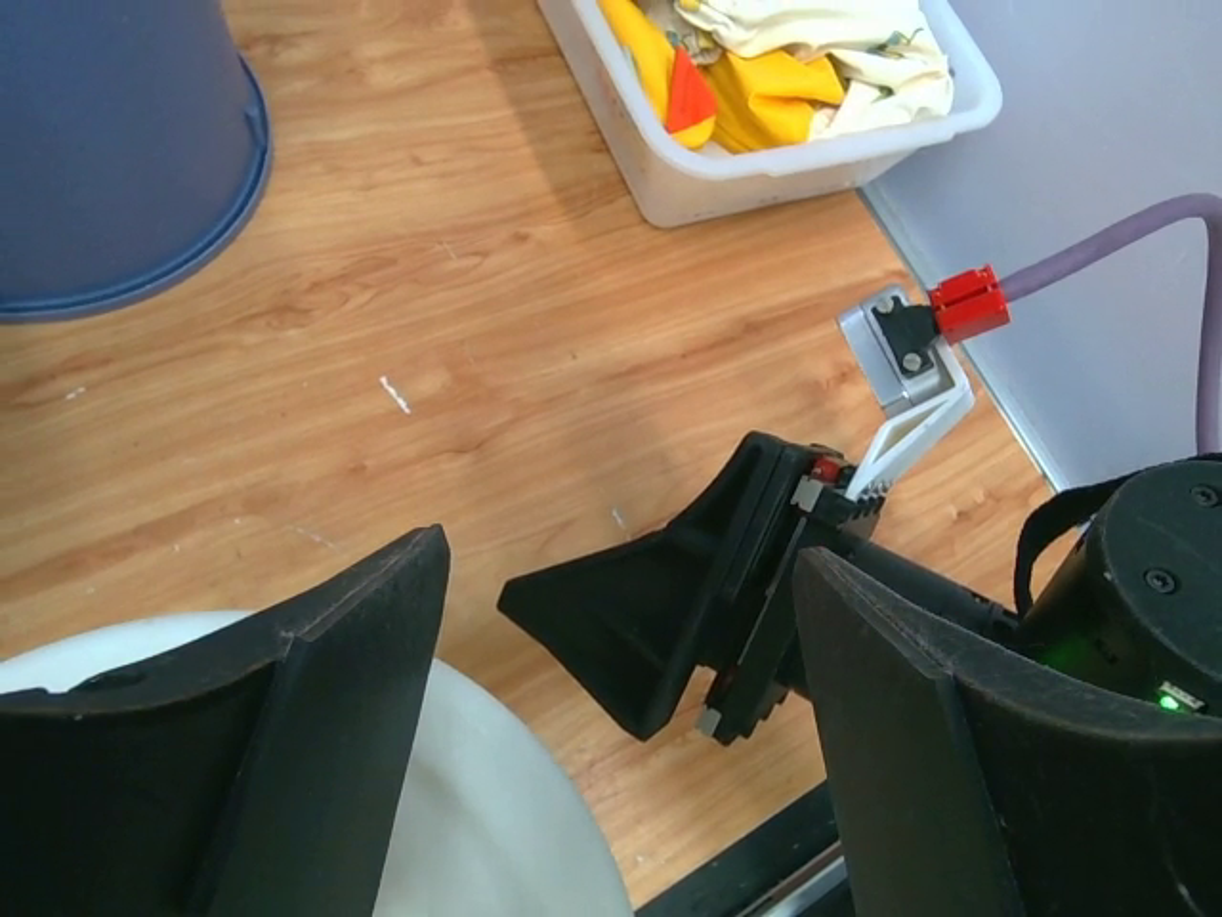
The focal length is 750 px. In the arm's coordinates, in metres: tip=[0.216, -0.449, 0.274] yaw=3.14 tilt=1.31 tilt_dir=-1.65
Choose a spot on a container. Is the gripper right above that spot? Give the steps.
Container: pixel (760, 176)
Spot straight below the gripper: (491, 702)
Error right in the picture ≈ 0.111 m
Error up in the picture ≈ 0.271 m
Picture right, in the arm's axes = (cos(yaw), sin(yaw)) = (cos(3.14), sin(3.14)) = (-1.000, 0.002)
Picture up, in the arm's axes = (-sin(yaw), cos(yaw)) = (-0.002, -1.000)
Move = error right · picture right + error up · picture up = 0.111 · (-1.000, 0.002) + 0.271 · (-0.002, -1.000) = (-0.112, -0.271) m
Goal = tip + move = (0.216, -0.449) + (-0.112, -0.271) = (0.104, -0.720) m
Distance to move = √((-0.112)² + (-0.271)²) = 0.293 m
Lined up (within 0.02 m)? 0.293 ≥ 0.02, so no
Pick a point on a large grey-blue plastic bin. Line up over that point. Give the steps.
Large grey-blue plastic bin: pixel (134, 113)
Spot straight below the gripper: (491, 702)
Error right in the picture ≈ -0.190 m
Error up in the picture ≈ 0.229 m
Picture right, in the arm's axes = (cos(yaw), sin(yaw)) = (cos(3.14), sin(3.14)) = (-1.000, 0.002)
Picture up, in the arm's axes = (-sin(yaw), cos(yaw)) = (-0.002, -1.000)
Move = error right · picture right + error up · picture up = -0.190 · (-1.000, 0.002) + 0.229 · (-0.002, -1.000) = (0.190, -0.229) m
Goal = tip + move = (0.216, -0.449) + (0.190, -0.229) = (0.406, -0.678) m
Distance to move = √(0.190² + (-0.229)²) = 0.298 m
Already lined up (within 0.02 m)? 0.298 ≥ 0.02, so no
